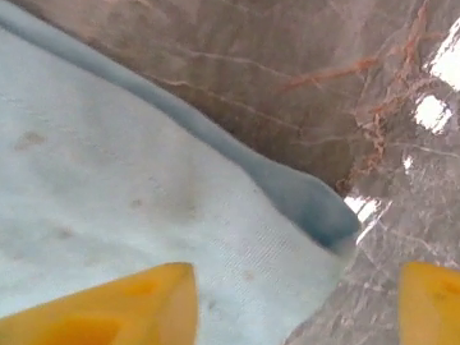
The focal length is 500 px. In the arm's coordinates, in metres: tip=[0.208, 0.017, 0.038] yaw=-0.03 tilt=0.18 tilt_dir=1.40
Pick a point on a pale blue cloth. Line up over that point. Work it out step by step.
Pale blue cloth: at (45, 174)
Where the gripper would land: (295, 218)
Offset right in the picture ≈ -0.056 m
Offset up in the picture ≈ 0.013 m
Picture right, in the arm's axes = (cos(yaw), sin(yaw)) = (cos(-0.03), sin(-0.03)) = (1.000, -0.030)
Picture up, in the arm's axes = (-sin(yaw), cos(yaw)) = (0.030, 1.000)
Move = offset right × picture right + offset up × picture up = -0.056 × (1.000, -0.030) + 0.013 × (0.030, 1.000) = (-0.056, 0.015) m
New position = tip + move = (0.208, 0.017) + (-0.056, 0.015) = (0.152, 0.032) m
Distance to move = √((-0.056)² + 0.015²) = 0.058 m
Already lined up (within 0.02 m)? 0.058 ≥ 0.02, so no
